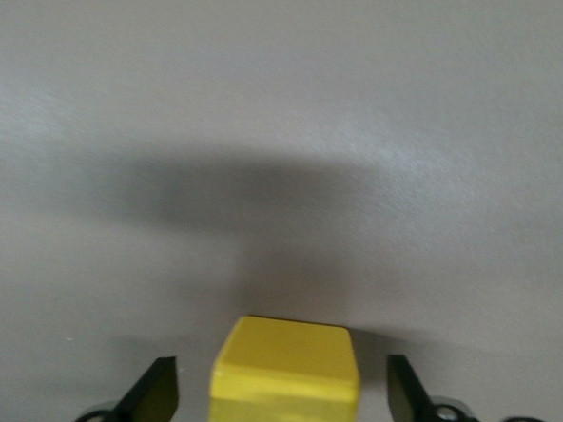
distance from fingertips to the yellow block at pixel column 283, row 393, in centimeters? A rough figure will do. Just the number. 4
